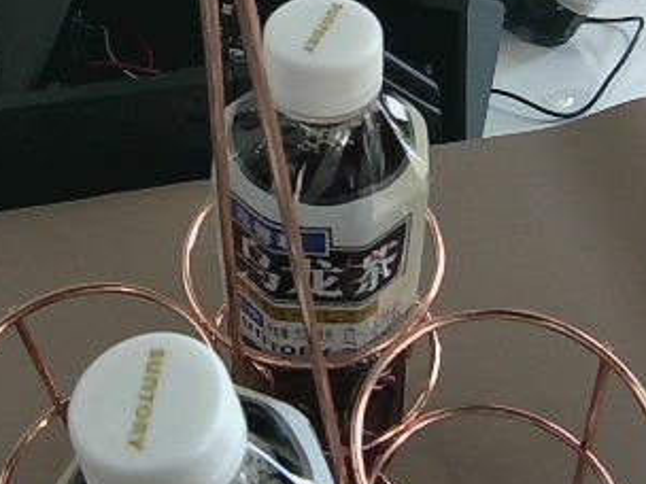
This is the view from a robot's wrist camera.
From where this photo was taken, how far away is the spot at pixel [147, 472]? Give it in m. Maybe 0.170 m.
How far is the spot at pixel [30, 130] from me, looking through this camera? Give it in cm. The depth is 49.0 cm.
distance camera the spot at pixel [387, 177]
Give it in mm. About 259 mm.
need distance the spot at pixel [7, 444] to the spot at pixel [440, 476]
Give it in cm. They're about 17.8 cm apart.
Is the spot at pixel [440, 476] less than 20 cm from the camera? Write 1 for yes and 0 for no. 0
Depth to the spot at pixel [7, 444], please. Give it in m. 0.416 m from the camera.
